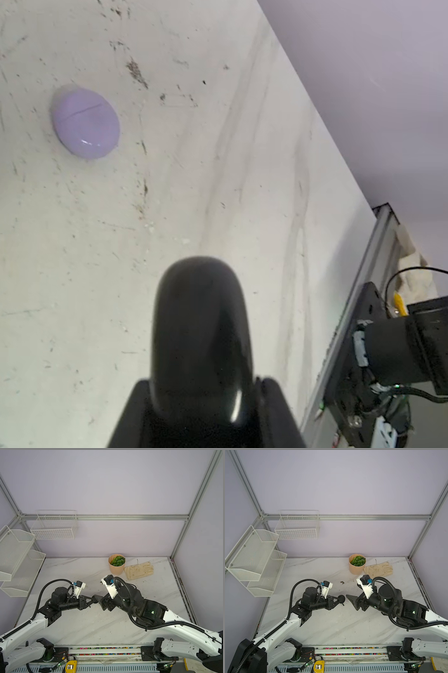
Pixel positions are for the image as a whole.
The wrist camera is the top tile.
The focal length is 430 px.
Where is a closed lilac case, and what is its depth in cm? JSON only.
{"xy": [84, 121], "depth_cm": 30.2}
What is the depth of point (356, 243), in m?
0.596
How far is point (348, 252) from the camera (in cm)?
56.5
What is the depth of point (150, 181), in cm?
35.5
